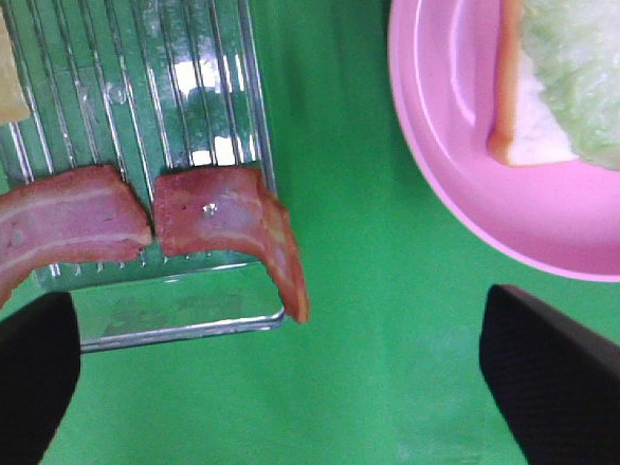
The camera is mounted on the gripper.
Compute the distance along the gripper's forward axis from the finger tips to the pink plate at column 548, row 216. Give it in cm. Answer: 12.1
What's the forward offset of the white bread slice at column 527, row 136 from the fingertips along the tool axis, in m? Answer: 0.114
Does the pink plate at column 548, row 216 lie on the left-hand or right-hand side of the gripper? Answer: right
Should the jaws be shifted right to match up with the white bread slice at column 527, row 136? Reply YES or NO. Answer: YES.
